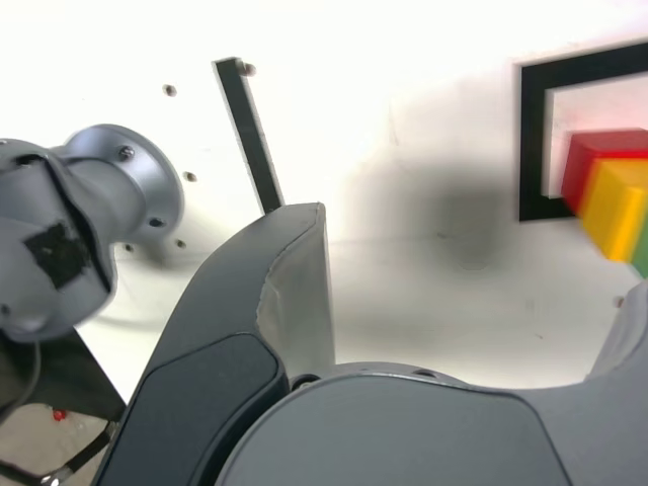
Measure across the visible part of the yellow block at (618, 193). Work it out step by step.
Physical size ≈ 5.2 cm
Edges: (605, 256), (626, 159)
Apparent size = √((626 - 605)² + (256 - 159)²) = 99 px
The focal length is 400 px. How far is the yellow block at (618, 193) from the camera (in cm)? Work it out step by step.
Depth = focal length · physical size / apparent size = 400 · 5.2 / 99 = 21.0 cm
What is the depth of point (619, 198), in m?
0.190
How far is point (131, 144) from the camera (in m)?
0.303
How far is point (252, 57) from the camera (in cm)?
26.2
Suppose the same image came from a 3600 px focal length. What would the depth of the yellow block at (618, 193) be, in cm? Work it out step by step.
Depth = focal length · physical size / apparent size = 3600 · 5.2 / 99 = 189.1 cm
